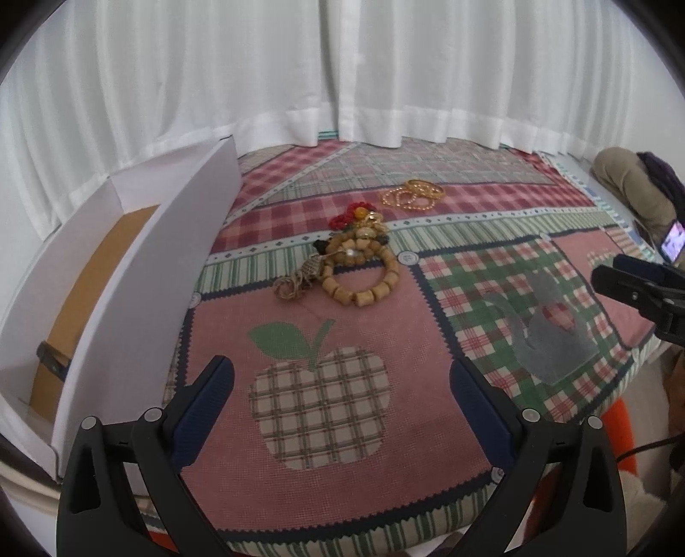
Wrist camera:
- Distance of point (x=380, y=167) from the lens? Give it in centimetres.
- 46.0 cm
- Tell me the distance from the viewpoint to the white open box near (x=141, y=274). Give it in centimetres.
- 17.7 cm
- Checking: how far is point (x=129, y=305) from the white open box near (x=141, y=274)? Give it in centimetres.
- 3.1 cm
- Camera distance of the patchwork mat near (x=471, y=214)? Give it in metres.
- 0.352 m
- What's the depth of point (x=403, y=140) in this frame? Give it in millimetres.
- 574 mm
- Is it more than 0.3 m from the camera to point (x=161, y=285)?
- no
